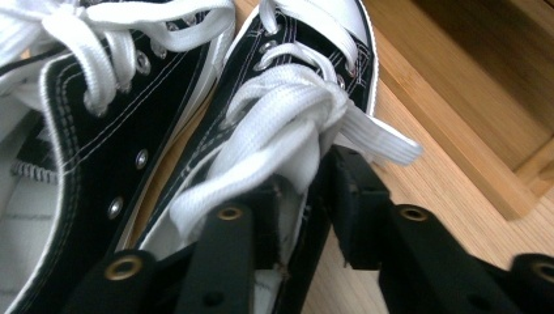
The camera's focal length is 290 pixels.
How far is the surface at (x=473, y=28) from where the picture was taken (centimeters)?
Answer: 24.1 cm
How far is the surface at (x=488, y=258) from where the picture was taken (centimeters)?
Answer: 16.5 cm
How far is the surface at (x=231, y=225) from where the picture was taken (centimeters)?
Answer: 6.8 cm
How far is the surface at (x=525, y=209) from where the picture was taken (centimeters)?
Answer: 17.0 cm
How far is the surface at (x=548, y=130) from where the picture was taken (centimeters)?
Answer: 20.5 cm
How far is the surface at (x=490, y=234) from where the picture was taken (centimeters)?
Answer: 17.1 cm
